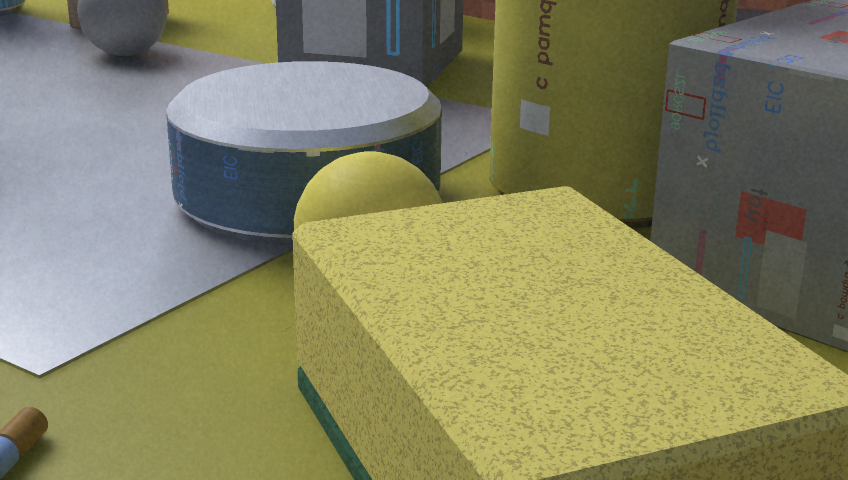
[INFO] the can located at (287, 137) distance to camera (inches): 12.8
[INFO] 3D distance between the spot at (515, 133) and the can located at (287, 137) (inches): 2.9
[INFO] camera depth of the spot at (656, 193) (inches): 12.2
